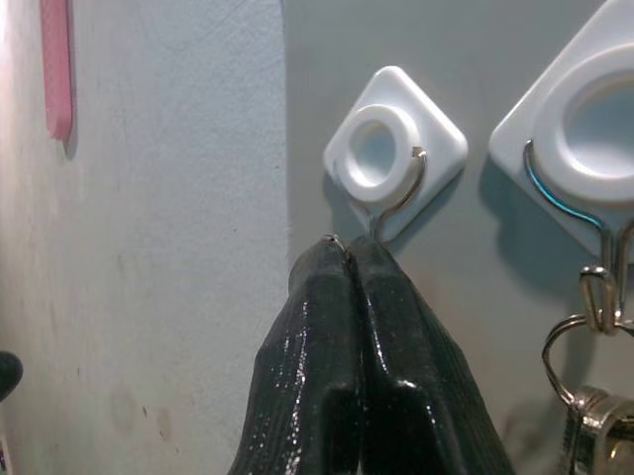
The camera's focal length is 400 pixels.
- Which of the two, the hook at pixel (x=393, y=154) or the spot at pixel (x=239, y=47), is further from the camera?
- The spot at pixel (x=239, y=47)
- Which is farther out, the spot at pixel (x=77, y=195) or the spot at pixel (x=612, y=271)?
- The spot at pixel (x=77, y=195)
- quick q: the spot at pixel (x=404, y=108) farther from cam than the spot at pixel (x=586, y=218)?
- Yes
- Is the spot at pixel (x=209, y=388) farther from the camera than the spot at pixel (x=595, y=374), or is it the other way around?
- The spot at pixel (x=209, y=388)
